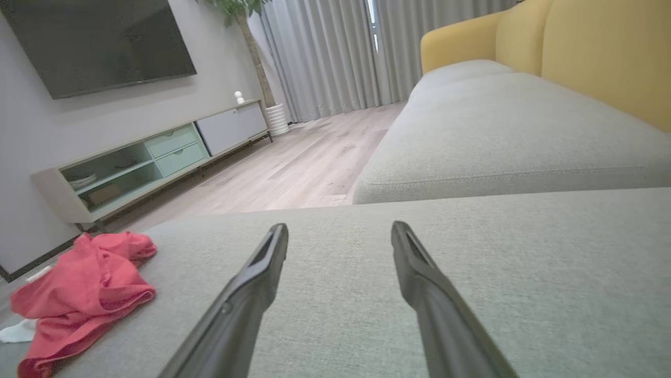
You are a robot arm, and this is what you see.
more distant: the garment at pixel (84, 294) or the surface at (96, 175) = surface at (96, 175)
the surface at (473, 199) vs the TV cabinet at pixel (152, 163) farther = TV cabinet at pixel (152, 163)
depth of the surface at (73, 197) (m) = 1.47
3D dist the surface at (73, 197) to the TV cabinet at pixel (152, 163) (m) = 0.51
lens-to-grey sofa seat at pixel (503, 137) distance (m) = 0.47
